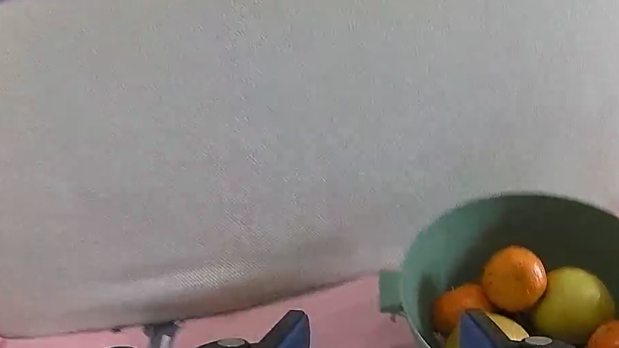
Question: Width across the yellow fruit at column 514, row 275, please.
Answer: 4.6 cm

Question: Estimate the camera's range to the yellow fruit at column 514, row 275.
Answer: 34.6 cm

Question: How far does the camera sit from the green bowl?
Answer: 39.6 cm

